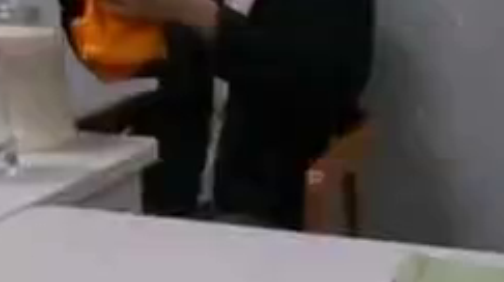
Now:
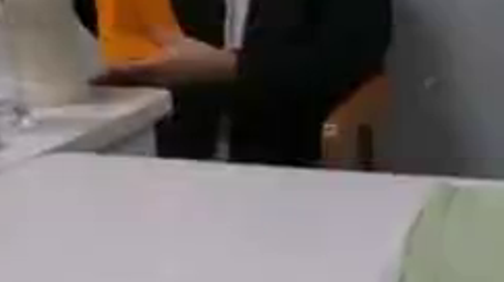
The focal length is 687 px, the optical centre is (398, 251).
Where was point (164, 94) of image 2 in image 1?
[151, 142]
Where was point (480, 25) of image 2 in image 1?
[467, 74]
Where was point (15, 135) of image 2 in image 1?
[2, 185]
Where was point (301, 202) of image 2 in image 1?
[279, 267]
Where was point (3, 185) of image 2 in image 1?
out of view
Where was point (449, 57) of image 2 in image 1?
[436, 103]
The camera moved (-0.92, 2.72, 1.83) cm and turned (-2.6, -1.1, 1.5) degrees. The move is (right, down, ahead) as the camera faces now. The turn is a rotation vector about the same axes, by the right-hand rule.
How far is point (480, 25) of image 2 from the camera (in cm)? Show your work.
Same point in image 1: (467, 74)
Lens distortion: small
Corrected for the turn = (467, 74) rotated by (2.6, 1.1, -1.5) degrees = (476, 38)
Parallax in y = 38 - 25 = 13 px
Pixels from centre = 38 - 251 = -213 px
Depth = (focal length × move down - pixels from centre × move ahead) / parallax = (687 × 2.72 - (-213) × 1.83) / 13 = (1868.64 - (-389.79)) / 13 = 2258.43 / 13 = 173.7 cm
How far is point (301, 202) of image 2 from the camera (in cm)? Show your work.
Same point in image 1: (279, 267)
Lens distortion: small
Corrected for the turn = (279, 267) rotated by (2.6, 1.1, -1.5) degrees = (293, 239)
Parallax in y = 239 - 202 = 37 px
Pixels from centre = 239 - 251 = -12 px
Depth = (focal length × move down - pixels from centre × move ahead) / parallax = (687 × 2.72 - (-12) × 1.83) / 37 = (1868.64 - (-21.96)) / 37 = 1890.6 / 37 = 51.1 cm
